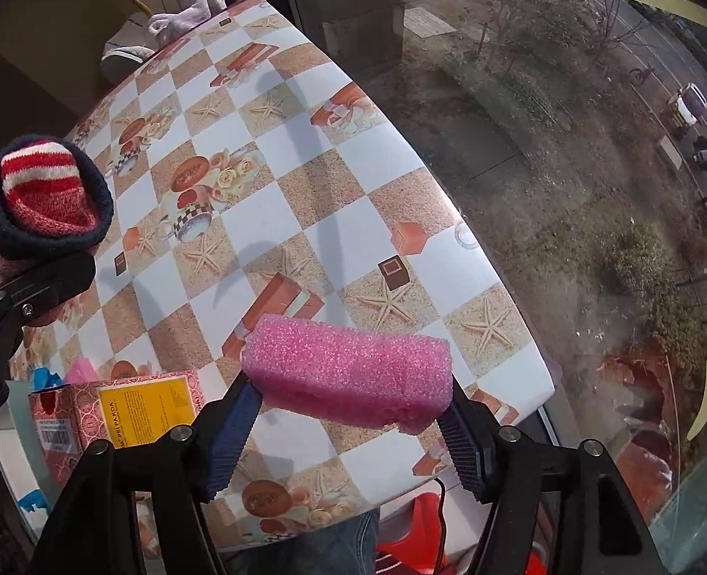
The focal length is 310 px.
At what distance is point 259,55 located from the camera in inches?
12.39

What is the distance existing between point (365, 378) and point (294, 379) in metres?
0.023

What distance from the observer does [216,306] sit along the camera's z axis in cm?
26.9

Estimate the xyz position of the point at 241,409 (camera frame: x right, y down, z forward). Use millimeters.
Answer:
(-37, 40, 91)

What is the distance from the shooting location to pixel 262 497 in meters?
0.230

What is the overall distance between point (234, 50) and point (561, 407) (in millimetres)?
968

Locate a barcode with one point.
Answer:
(55,436)

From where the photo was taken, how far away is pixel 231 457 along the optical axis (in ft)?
0.255

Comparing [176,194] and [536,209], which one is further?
[536,209]

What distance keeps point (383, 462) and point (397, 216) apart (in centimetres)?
21.5

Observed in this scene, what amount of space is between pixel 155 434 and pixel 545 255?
1115 mm

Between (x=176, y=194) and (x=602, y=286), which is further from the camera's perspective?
(x=602, y=286)

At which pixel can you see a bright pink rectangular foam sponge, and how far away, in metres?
(351, 376), 0.093 metres

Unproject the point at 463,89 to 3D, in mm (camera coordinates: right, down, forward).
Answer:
(469, -833, 1032)

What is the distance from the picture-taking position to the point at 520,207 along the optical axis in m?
0.936

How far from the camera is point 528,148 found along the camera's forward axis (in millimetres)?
965

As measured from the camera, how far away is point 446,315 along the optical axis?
249 millimetres

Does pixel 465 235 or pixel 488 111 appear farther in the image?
pixel 488 111

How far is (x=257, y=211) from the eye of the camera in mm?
280
